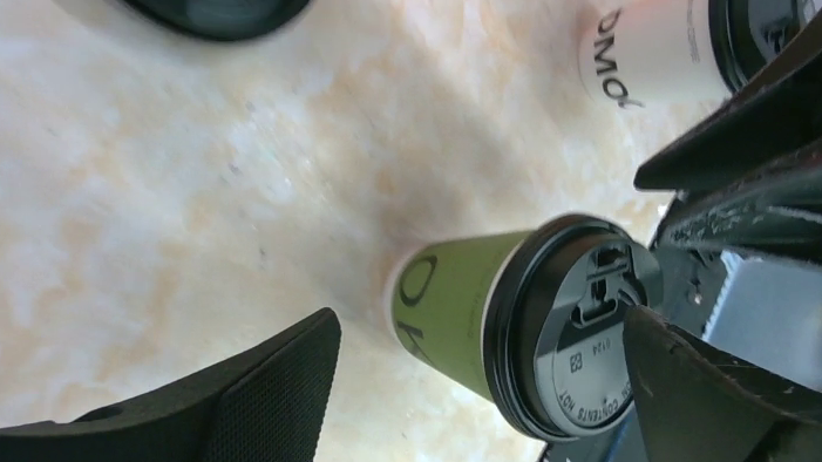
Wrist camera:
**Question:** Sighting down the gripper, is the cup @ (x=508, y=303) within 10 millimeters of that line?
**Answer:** No.

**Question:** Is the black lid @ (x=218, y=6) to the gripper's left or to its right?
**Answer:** Left.

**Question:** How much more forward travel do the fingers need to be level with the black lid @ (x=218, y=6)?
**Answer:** 123 millimeters.

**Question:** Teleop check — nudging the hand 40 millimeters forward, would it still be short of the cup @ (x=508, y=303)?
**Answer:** No.

